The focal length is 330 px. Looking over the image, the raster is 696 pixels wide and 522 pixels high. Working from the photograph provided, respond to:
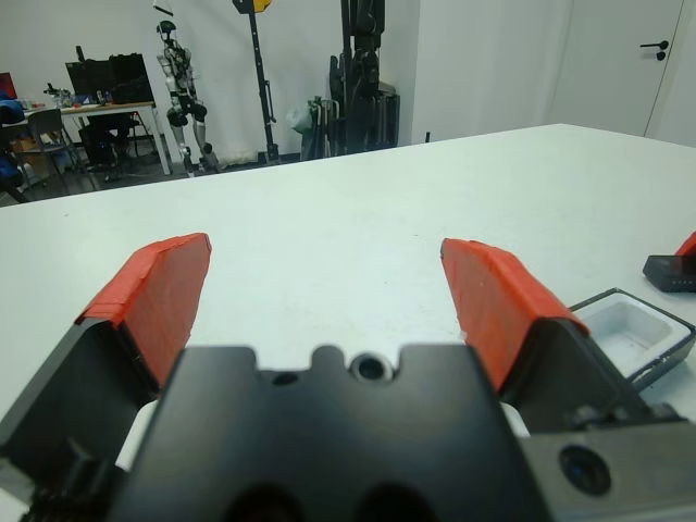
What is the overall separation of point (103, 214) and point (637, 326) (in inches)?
20.87

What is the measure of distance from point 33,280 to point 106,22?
3.38 metres

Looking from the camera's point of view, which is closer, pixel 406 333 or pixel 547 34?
pixel 406 333

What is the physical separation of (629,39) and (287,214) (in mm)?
1866

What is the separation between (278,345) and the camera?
20.9 centimetres

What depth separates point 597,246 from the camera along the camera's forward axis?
29.9 centimetres

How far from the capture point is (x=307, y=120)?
1.94 metres

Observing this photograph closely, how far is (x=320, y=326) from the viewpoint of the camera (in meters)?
0.22

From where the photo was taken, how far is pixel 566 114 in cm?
164.9

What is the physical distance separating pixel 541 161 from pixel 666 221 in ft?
0.79

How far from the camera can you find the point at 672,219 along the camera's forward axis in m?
0.34

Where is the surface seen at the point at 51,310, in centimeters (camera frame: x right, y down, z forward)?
(-21.2, 2.8, 24.9)

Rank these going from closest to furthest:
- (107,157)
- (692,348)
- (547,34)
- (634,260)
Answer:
(692,348) → (634,260) → (547,34) → (107,157)

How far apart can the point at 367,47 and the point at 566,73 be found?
3.262 ft

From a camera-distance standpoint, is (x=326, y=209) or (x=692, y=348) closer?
(x=692, y=348)

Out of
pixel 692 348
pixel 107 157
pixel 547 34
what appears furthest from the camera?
pixel 107 157

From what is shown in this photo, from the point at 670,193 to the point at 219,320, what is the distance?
0.56m

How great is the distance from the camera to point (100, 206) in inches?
17.60

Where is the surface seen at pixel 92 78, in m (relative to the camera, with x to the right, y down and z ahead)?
(-1.776, -1.476, 2.444)

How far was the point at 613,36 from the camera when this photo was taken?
4.484 ft

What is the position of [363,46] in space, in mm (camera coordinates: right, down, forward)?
(172, -1073, 1540)

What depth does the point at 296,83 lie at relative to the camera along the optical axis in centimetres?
261.7

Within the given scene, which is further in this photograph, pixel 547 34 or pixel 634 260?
pixel 547 34
